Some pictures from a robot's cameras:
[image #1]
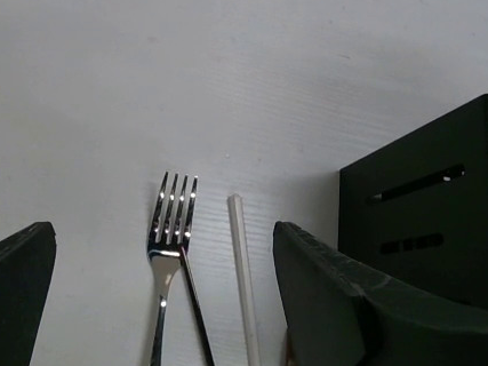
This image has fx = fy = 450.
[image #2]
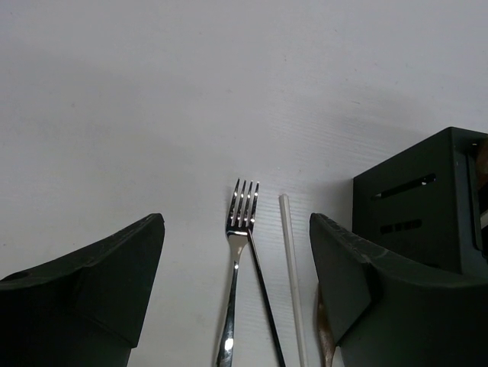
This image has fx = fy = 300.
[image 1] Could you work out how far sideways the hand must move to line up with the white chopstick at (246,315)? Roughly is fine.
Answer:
About 5 cm right.
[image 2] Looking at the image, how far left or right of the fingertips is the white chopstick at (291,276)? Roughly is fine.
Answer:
5 cm right, roughly.
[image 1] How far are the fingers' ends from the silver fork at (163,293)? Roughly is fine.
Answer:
Close to 14 cm.
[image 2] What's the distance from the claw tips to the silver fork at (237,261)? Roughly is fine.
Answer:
It's 14 cm.
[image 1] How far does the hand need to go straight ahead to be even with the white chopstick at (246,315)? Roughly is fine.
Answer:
About 3 cm along the axis.
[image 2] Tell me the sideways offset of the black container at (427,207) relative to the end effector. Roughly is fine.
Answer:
13 cm right, more or less.
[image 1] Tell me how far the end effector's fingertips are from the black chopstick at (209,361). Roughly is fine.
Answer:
Roughly 15 cm.
